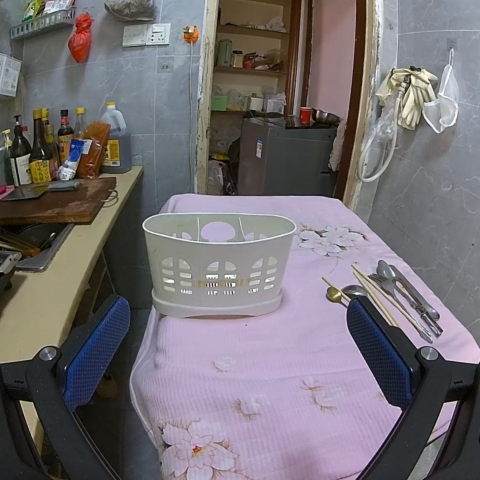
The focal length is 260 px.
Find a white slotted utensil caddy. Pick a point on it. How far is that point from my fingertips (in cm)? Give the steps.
Where the fingertips would meet: pixel (238, 291), depth ≈ 13.1 cm
White slotted utensil caddy: pixel (213, 263), depth ≈ 29.9 cm
Ahead = object depth - fingertip depth = 29.9 - 13.1 = 16.8 cm
Right of the fingertips ≈ -2.9 cm
Down from the fingertips ≈ 1.1 cm
Straight-line distance = √(ahead² + right² + down²) = √(16.8² + (-2.9)² + 1.1²) = 17.1 cm
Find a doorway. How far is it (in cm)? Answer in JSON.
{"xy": [362, 45], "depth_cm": 90.3}
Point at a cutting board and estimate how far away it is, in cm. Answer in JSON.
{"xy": [80, 205], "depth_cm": 53.8}
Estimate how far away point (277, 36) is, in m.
1.88
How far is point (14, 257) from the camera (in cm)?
29.7
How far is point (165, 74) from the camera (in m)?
0.80
